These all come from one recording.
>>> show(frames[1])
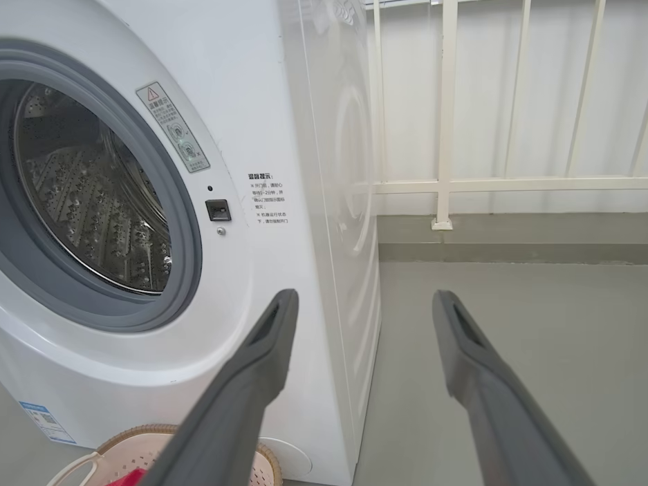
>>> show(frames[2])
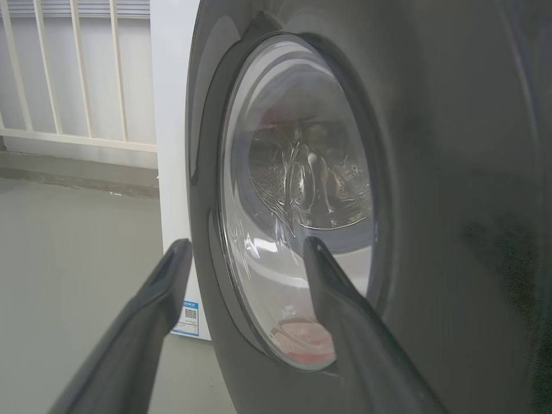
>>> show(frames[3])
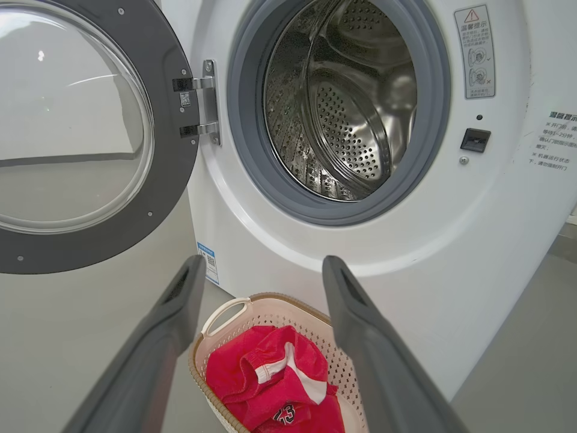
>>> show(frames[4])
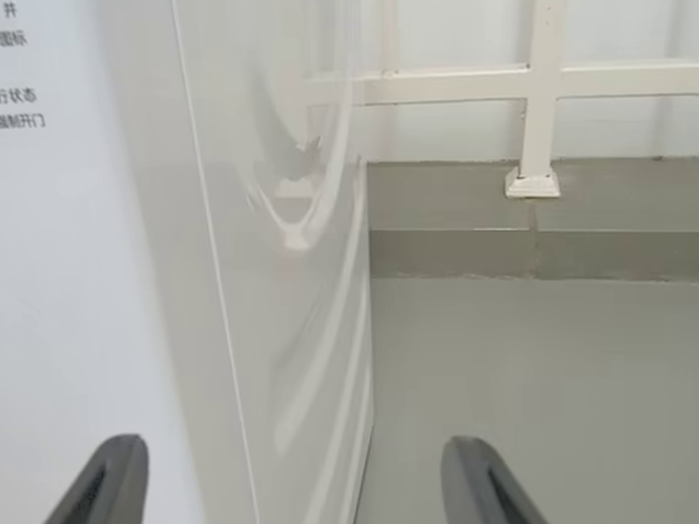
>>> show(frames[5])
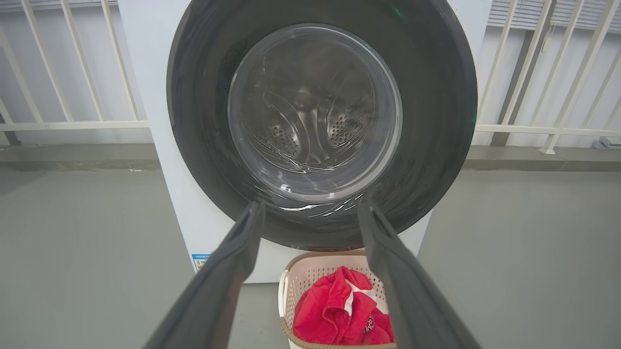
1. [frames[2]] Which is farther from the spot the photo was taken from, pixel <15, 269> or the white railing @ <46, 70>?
white railing @ <46, 70>
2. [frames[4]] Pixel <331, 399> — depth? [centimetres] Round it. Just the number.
46
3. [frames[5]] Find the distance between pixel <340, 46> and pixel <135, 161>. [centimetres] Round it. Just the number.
113
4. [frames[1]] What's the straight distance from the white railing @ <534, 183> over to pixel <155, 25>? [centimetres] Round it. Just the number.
102
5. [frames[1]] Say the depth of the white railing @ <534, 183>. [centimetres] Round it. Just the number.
95
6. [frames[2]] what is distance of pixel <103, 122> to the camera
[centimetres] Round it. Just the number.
112
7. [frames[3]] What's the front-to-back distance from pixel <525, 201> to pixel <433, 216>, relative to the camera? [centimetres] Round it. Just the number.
7
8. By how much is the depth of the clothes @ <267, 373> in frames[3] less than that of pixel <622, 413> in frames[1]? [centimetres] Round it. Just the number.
12
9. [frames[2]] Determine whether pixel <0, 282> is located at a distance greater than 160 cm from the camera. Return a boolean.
False
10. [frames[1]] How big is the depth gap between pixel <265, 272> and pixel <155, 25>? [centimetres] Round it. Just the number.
8
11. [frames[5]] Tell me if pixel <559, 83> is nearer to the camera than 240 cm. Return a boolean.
True
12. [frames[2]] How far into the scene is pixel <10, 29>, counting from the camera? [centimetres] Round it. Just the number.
94
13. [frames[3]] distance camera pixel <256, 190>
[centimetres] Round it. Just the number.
52
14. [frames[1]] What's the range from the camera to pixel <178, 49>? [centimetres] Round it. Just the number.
26
